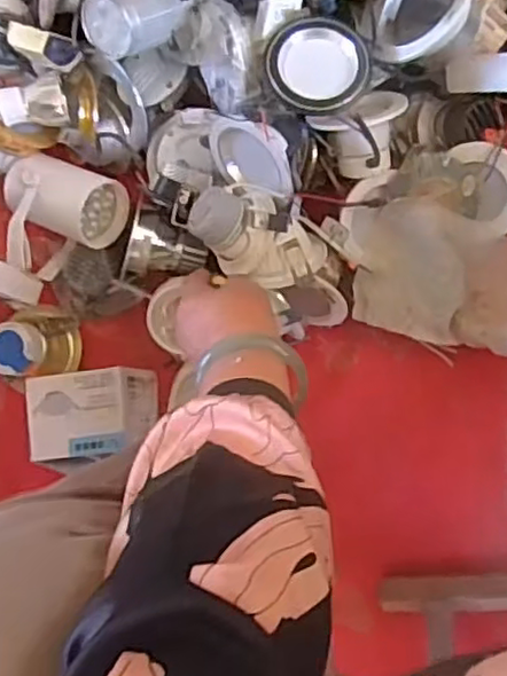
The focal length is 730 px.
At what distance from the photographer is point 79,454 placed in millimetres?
723

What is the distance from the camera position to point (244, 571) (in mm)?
321

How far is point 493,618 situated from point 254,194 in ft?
1.504

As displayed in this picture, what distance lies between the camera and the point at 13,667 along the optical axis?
1.065ft

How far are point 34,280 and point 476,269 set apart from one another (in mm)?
448

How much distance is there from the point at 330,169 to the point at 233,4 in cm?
17.3

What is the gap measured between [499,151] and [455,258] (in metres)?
0.110

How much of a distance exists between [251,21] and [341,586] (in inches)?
22.25

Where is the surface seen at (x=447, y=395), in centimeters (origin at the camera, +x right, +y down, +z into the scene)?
(20.2, 6.0, 73.8)

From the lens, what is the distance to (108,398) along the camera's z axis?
28.64 inches

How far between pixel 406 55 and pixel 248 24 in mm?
151

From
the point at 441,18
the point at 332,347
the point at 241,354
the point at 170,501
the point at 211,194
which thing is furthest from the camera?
the point at 332,347

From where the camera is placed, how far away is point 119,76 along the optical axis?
2.402 feet

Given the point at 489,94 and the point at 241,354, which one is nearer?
the point at 241,354

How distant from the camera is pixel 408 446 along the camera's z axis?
0.751 m

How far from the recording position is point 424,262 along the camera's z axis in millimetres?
708

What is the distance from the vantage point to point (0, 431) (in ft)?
2.856

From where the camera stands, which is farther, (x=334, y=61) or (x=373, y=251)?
(x=373, y=251)

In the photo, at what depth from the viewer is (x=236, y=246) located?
2.190 feet

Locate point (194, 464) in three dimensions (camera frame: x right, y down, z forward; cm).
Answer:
(-2.8, 6.4, 37.8)

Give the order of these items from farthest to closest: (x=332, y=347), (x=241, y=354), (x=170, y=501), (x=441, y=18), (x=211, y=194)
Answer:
(x=332, y=347) → (x=211, y=194) → (x=441, y=18) → (x=241, y=354) → (x=170, y=501)

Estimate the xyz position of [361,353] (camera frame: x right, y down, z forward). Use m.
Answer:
(0.117, 0.016, 0.769)

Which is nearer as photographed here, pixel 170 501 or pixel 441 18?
pixel 170 501
